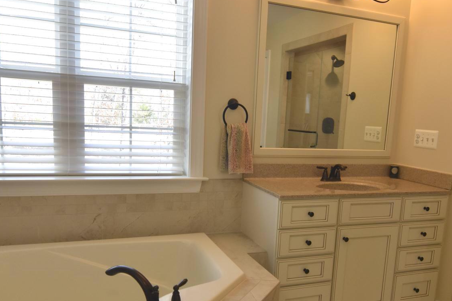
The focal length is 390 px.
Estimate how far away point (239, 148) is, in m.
2.437
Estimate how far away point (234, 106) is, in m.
2.418
